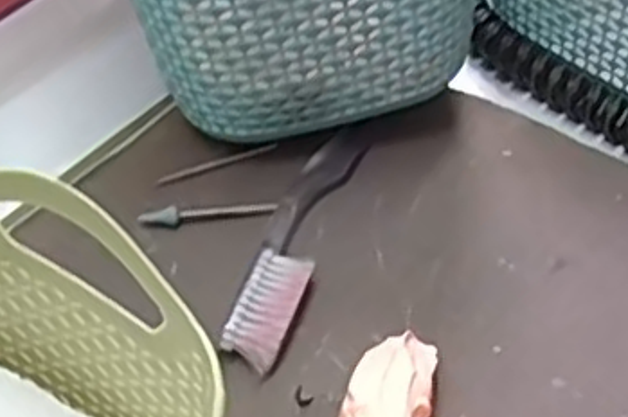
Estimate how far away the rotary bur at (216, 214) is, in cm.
32.1
